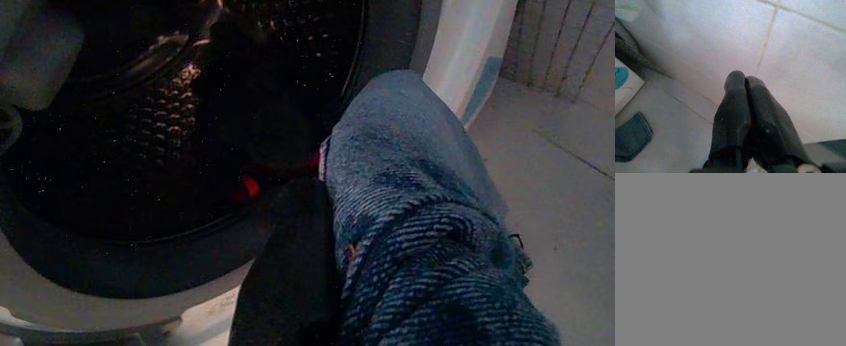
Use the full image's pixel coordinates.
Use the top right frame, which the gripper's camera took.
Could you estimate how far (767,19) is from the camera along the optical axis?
0.621ft

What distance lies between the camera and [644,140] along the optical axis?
0.641 meters

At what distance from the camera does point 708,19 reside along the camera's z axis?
0.252 meters

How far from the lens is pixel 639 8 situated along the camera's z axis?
0.897 feet

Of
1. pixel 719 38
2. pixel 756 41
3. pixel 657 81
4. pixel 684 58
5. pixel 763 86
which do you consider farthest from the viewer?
pixel 657 81

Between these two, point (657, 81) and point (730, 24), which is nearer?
point (730, 24)

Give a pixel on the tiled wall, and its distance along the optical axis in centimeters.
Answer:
(705, 32), 28.7 centimeters

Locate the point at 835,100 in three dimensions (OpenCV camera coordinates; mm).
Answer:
(169, 24, 233)

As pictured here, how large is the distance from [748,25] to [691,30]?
148mm

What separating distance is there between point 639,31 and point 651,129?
1.411 feet

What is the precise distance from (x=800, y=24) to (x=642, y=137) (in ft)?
2.416

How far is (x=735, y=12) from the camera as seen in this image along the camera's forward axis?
0.686 ft

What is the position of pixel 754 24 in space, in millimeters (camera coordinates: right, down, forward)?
(34, -88, 207)

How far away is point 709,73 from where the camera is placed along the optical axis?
17.16 inches

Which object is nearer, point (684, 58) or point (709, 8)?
point (709, 8)

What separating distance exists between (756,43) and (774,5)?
0.069 metres

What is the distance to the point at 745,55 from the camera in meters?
0.273

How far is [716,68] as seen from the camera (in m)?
0.387
